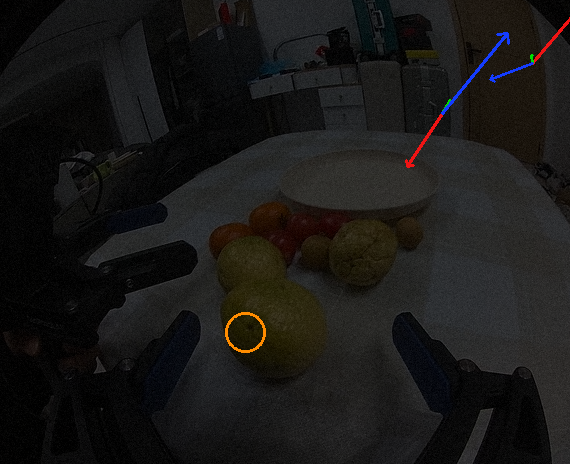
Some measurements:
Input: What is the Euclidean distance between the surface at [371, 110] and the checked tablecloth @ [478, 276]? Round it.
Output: 1.63m
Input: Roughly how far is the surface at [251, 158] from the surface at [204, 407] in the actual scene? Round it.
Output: 0.52m
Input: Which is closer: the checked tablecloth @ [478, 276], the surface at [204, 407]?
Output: the surface at [204, 407]
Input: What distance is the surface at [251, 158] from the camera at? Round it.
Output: 0.54m
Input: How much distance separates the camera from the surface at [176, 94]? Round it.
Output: 2.71m
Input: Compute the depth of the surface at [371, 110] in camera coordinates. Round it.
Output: 1.43m
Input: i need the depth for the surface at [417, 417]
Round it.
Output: 0.08m
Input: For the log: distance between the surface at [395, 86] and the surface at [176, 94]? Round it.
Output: 2.88m
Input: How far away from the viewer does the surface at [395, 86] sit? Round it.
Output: 1.21m
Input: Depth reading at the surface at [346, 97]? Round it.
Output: 1.50m
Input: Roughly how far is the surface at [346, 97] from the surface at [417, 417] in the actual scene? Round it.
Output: 1.83m
